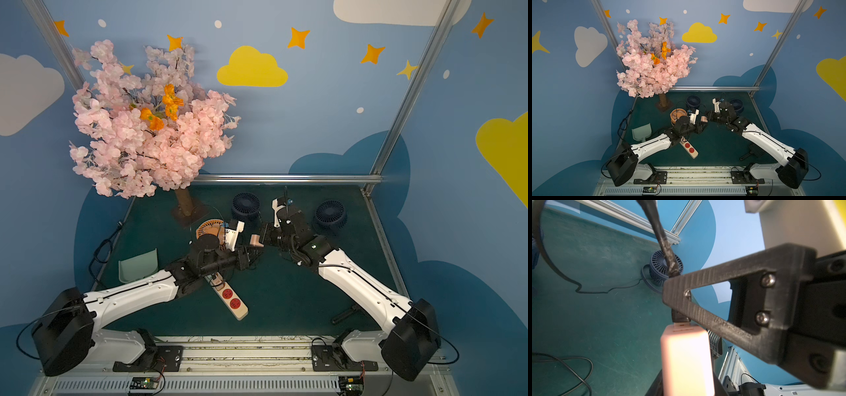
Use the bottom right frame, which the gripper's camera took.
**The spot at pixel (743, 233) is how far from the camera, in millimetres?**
The spot at pixel (743, 233) has a depth from the camera of 462mm.

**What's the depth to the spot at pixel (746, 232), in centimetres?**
Measured from the camera, the spot at pixel (746, 232) is 45.6cm away.

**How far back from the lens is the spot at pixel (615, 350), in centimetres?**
The z-distance from the camera to the spot at pixel (615, 350) is 24.1cm.

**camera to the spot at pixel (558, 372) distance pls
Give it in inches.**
The spot at pixel (558, 372) has a depth from the camera of 6.9in.

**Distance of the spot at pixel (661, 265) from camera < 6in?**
No

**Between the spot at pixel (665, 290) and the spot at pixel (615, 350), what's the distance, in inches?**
Going straight from the spot at pixel (665, 290) to the spot at pixel (615, 350) covers 9.6in.

